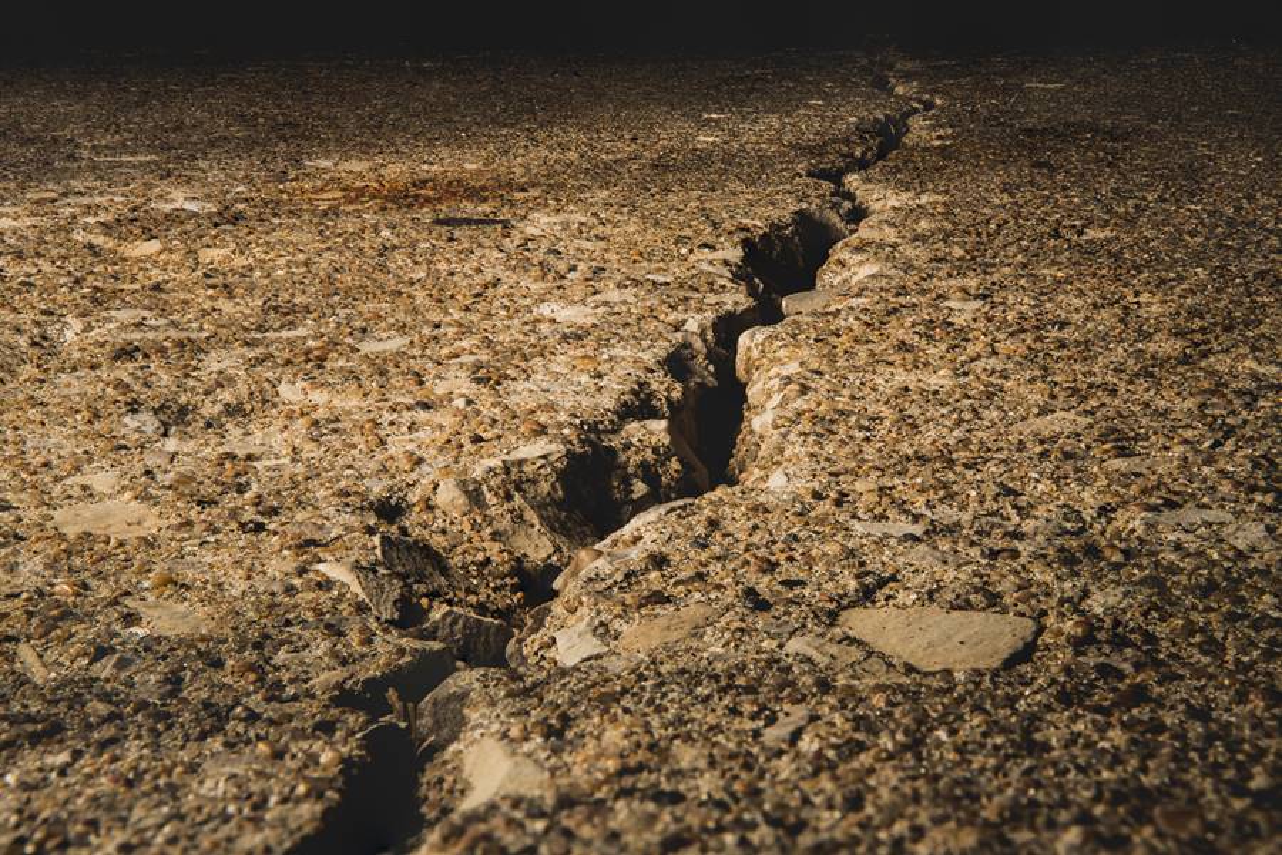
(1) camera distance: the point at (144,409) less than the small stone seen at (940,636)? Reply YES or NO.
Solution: NO.
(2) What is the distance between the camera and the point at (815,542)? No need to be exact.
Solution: I'd estimate 33 centimetres.
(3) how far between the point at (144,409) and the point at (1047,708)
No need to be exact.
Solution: My estimate is 21 centimetres.
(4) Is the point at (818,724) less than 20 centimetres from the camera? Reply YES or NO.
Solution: NO.
